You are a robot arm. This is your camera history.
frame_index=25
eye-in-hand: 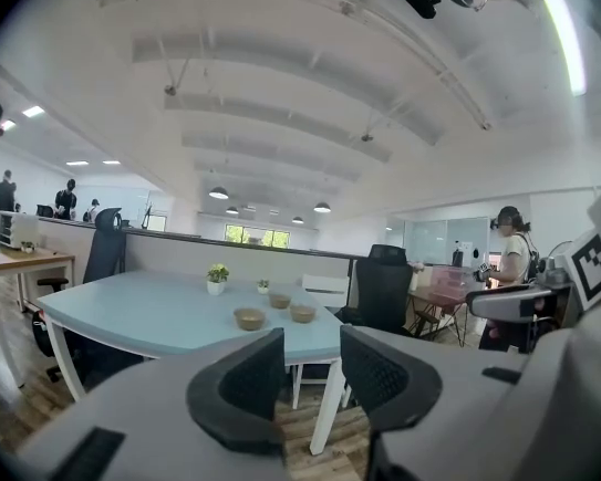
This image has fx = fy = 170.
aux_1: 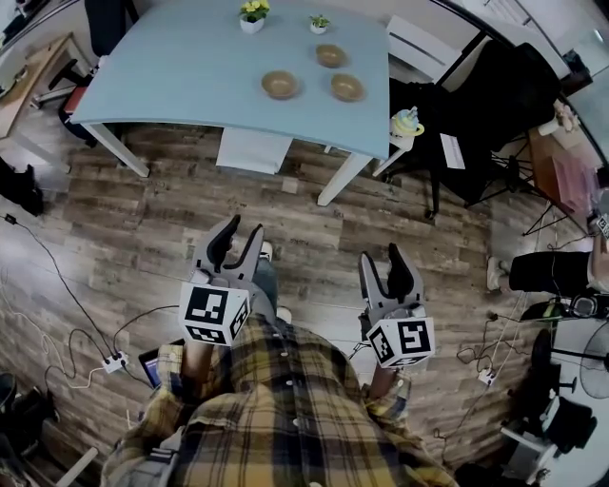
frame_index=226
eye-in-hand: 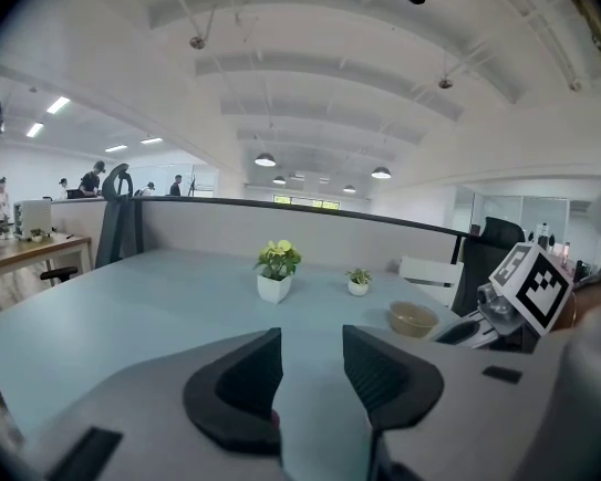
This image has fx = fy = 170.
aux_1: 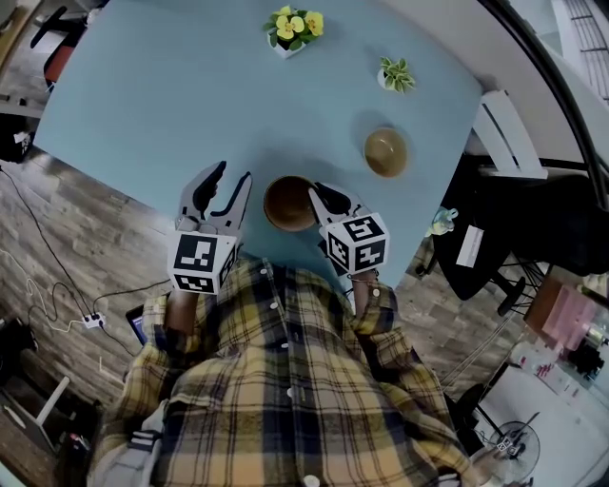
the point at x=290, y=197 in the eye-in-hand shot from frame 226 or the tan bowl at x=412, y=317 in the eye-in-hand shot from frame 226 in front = tan bowl at x=412, y=317 in the eye-in-hand shot from frame 226
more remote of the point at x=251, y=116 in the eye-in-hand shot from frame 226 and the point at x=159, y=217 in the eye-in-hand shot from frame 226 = point at x=251, y=116 in the eye-in-hand shot from frame 226
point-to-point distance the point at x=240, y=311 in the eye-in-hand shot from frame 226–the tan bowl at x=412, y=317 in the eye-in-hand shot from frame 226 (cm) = 41
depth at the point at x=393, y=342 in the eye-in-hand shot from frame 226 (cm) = 7
